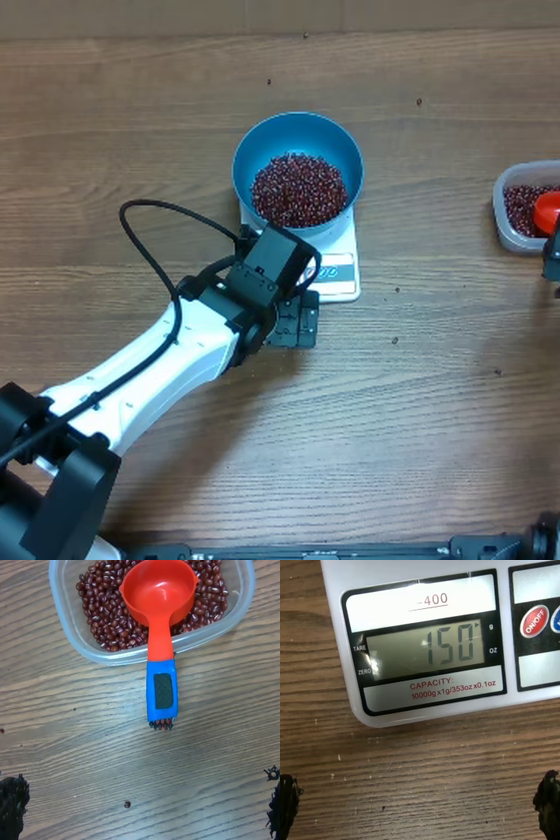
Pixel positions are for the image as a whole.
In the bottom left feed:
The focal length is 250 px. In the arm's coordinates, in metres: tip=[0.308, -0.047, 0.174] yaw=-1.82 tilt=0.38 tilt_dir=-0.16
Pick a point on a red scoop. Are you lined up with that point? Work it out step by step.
Red scoop: pixel (156, 595)
Where the gripper would land: (159, 722)
Error right in the image ~ -0.002 m
Error up in the image ~ 0.127 m
Image right, in the arm's axes = (cos(yaw), sin(yaw)) = (cos(-1.82), sin(-1.82)) = (-0.247, -0.969)
Image up, in the arm's axes = (-sin(yaw), cos(yaw)) = (0.969, -0.247)
Move = error right * image right + error up * image up = -0.002 * (-0.247, -0.969) + 0.127 * (0.969, -0.247) = (0.124, -0.029) m
Goal = tip + move = (0.308, -0.047) + (0.124, -0.029) = (0.432, -0.076) m
Length of the move = sqrt(0.124**2 + (-0.029)**2) = 0.127 m
Lined up (within 0.02 m)? 0.127 >= 0.02, so no
